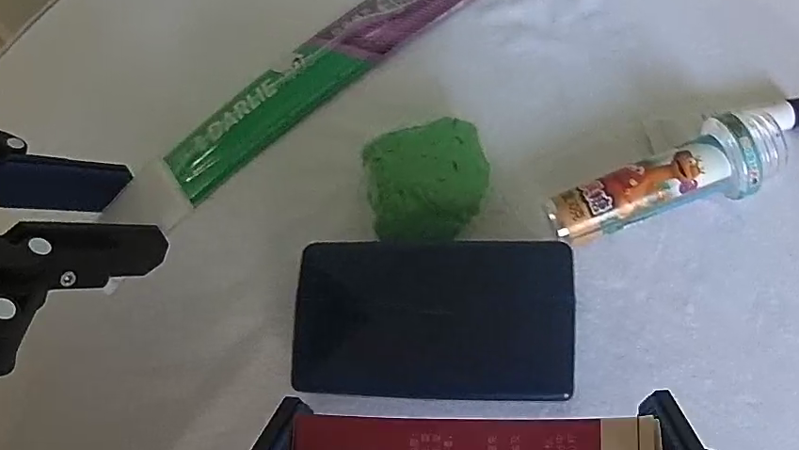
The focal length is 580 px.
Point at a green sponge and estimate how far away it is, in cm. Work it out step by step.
Position in the image: (428, 175)
Edge pixels: (368, 196), (489, 170)
Apparent size = √((489 − 368)² + (196 − 170)²) = 124 px
Real size ≈ 4.6 cm
Depth = focal length × real size / apparent size = 580 × 4.6 / 124 = 21.5 cm
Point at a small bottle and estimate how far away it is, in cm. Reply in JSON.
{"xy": [737, 150], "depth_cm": 18.7}
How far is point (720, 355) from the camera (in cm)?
18.5
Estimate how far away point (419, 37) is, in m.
0.268
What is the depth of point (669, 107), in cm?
23.3
